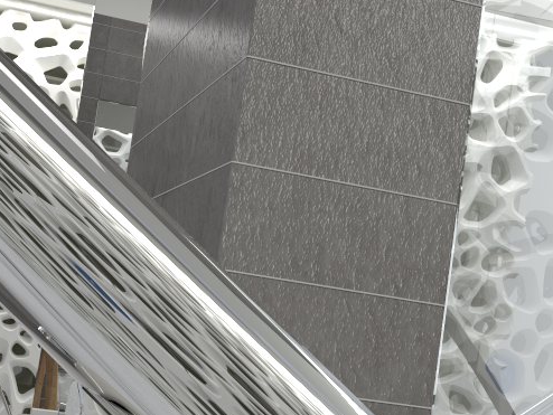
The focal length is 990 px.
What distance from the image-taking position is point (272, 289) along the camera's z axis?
1.22m

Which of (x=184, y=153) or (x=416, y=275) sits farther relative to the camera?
(x=184, y=153)

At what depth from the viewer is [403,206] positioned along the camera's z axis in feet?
4.24

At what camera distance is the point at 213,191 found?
50.6 inches

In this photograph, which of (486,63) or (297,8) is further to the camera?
(486,63)

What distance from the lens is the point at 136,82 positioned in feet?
12.0

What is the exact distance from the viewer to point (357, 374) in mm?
1251

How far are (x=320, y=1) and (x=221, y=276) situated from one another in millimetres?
1010

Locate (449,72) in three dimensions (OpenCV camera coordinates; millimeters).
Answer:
(224, -176, 1328)

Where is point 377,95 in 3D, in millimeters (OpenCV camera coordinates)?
(129, -143, 1293)

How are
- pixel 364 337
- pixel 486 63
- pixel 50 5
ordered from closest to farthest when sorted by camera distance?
pixel 364 337, pixel 486 63, pixel 50 5

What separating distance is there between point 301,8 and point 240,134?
18 centimetres

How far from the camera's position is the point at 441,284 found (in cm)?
130

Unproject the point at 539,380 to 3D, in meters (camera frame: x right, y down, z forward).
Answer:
(0.35, 0.23, 1.34)

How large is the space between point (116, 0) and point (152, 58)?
186 centimetres

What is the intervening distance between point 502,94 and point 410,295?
300mm

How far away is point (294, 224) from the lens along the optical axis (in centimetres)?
124

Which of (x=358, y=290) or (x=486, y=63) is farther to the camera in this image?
(x=486, y=63)

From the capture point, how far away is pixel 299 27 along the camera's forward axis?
127 cm

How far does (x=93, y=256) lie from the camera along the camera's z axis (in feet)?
0.96

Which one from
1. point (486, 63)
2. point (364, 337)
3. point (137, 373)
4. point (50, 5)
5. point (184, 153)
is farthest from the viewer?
point (50, 5)

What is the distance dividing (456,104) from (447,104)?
0.01 m

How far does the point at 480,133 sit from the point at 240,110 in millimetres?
332
